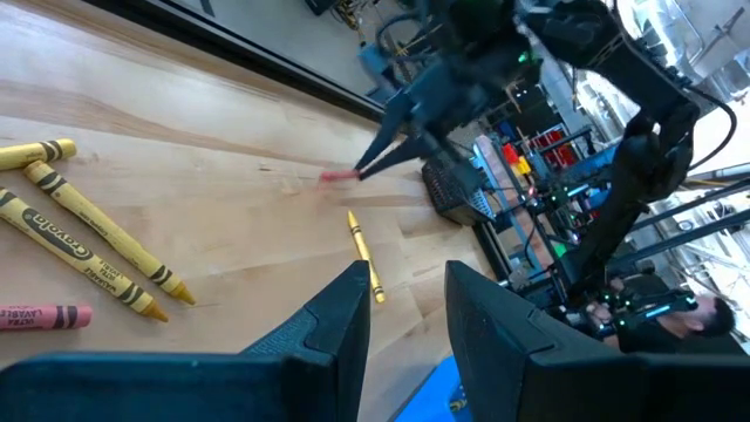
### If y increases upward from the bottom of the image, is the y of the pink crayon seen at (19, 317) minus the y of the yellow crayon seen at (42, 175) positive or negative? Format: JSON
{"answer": "negative"}

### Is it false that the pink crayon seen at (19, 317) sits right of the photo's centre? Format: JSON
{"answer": "yes"}

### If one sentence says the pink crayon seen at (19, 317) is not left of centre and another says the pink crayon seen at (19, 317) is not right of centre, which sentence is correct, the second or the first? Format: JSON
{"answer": "the second"}

